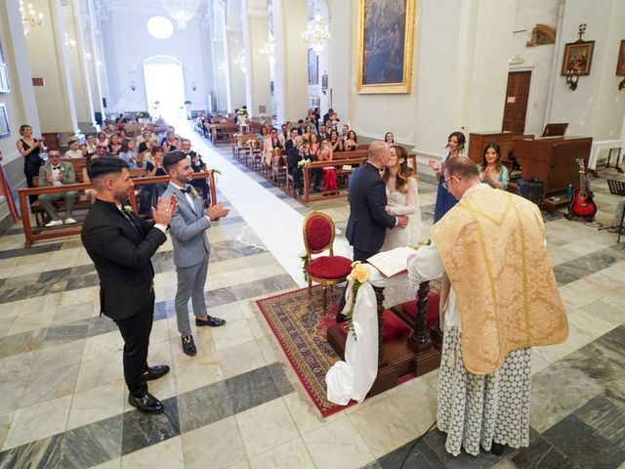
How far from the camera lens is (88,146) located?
399 inches

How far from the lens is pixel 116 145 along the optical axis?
9461mm

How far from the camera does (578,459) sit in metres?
2.63

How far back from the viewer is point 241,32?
25.3m

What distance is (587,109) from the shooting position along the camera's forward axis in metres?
11.9

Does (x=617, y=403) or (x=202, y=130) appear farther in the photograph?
(x=202, y=130)

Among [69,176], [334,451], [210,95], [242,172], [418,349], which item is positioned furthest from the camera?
[210,95]

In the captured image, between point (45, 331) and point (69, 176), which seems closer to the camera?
point (45, 331)

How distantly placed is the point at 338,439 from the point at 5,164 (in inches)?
367

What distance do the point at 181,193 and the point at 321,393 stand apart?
2013 millimetres

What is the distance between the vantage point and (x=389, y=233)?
4184mm

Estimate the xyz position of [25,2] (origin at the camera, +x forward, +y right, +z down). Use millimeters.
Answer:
(13891, -9915, -8023)

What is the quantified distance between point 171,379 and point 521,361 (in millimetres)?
2722

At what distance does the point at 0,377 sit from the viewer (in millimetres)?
3533

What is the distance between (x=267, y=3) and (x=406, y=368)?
2030cm

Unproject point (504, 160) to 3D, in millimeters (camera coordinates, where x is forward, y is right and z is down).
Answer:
(9578, 4577, -1759)

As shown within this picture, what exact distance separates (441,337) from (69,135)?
16.0 meters

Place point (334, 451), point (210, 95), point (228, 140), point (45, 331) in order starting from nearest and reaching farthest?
1. point (334, 451)
2. point (45, 331)
3. point (228, 140)
4. point (210, 95)

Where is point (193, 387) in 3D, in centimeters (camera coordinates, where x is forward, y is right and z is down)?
(335, -99, 127)

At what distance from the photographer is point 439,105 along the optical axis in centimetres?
988

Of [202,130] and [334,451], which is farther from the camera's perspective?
[202,130]

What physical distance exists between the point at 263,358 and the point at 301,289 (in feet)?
4.61

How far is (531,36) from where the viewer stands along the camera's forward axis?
44.4 ft
